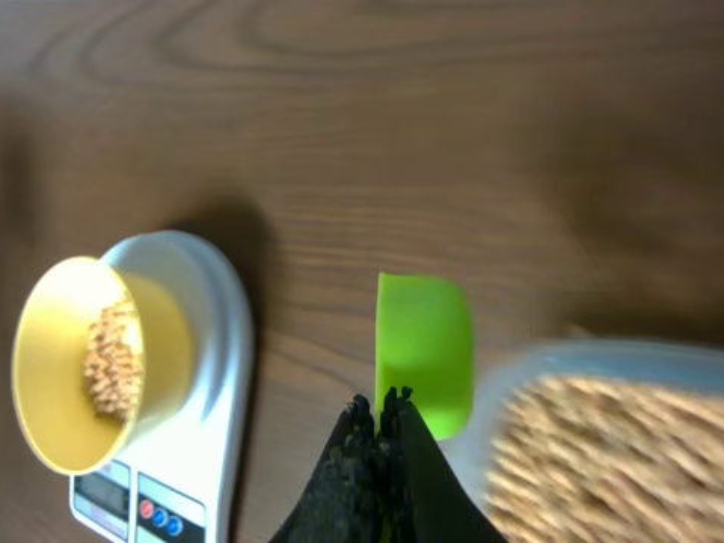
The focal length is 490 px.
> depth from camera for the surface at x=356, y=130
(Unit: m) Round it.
0.30
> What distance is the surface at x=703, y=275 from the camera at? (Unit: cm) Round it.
20
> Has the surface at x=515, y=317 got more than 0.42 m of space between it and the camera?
No.
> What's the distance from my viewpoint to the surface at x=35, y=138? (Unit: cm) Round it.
48
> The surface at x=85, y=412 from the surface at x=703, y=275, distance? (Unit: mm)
350
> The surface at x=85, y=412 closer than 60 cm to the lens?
Yes.
